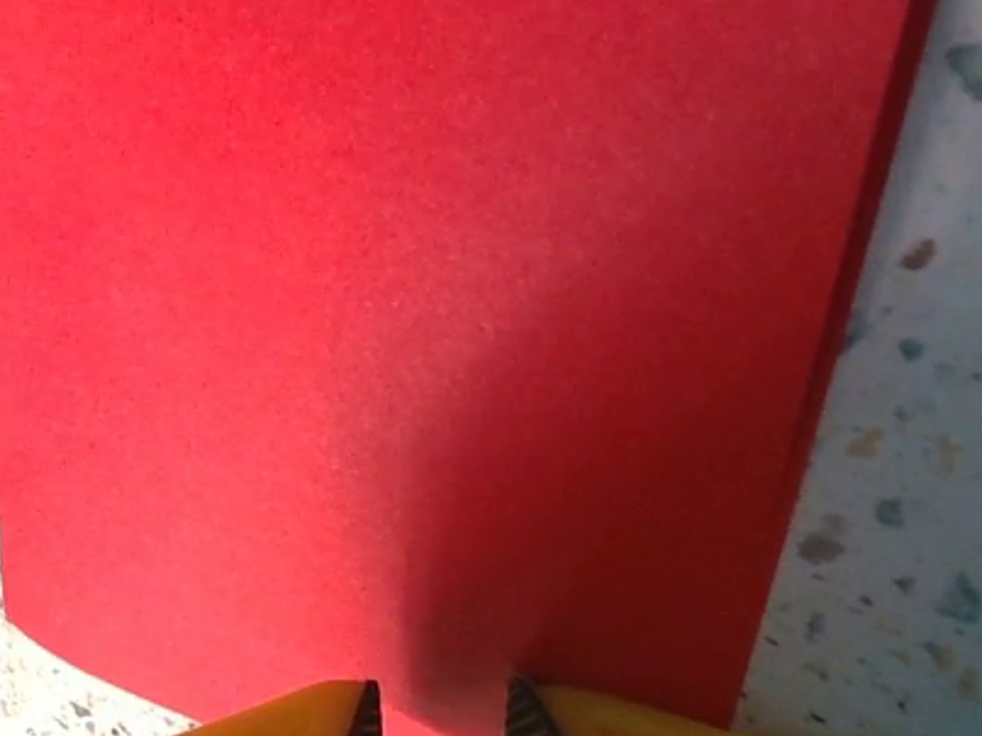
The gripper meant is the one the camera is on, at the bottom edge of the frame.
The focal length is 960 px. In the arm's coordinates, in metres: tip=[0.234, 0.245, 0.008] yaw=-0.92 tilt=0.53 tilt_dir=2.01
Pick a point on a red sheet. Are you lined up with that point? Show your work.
Red sheet: at (427, 130)
Where the gripper would land: (466, 712)
Error right in the picture ~ -0.003 m
Error up in the picture ~ 0.057 m
Picture right, in the arm's axes = (cos(yaw), sin(yaw)) = (cos(-0.92), sin(-0.92)) = (0.606, -0.796)
Picture up, in the arm's axes = (-sin(yaw), cos(yaw)) = (0.796, 0.606)
Move = error right * picture right + error up * picture up = -0.003 * (0.606, -0.796) + 0.057 * (0.796, 0.606) = (0.044, 0.037) m
Goal = tip + move = (0.234, 0.245) + (0.044, 0.037) = (0.278, 0.282) m
Distance to move = sqrt(0.044**2 + 0.037**2) = 0.057 m
Lined up (within 0.02 m)? 0.057 >= 0.02, so no
